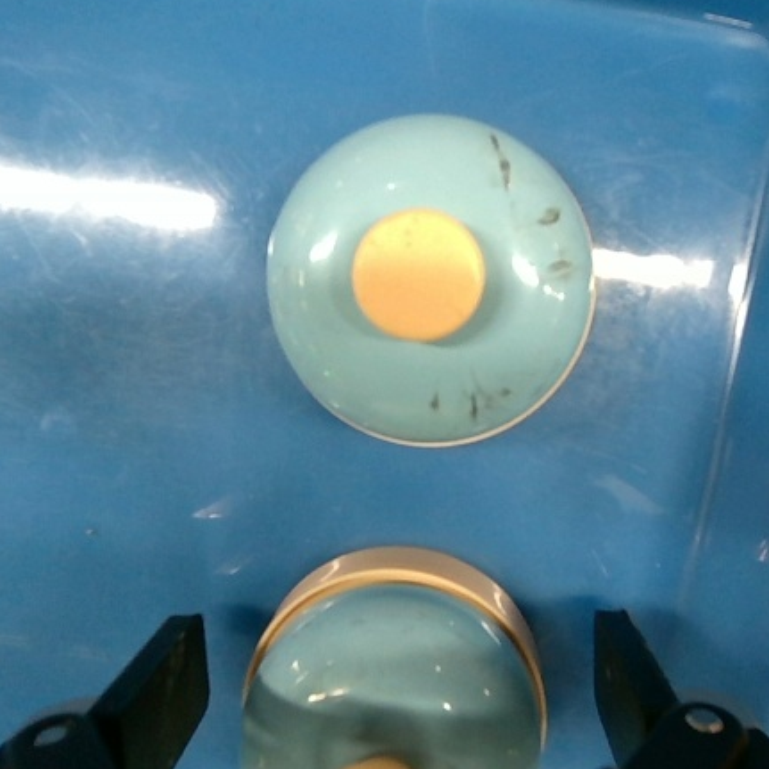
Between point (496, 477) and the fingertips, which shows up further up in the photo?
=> point (496, 477)
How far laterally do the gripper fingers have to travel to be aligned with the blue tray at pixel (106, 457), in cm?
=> left by 6.4 centimeters
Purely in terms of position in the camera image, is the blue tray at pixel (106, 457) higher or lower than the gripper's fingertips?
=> higher
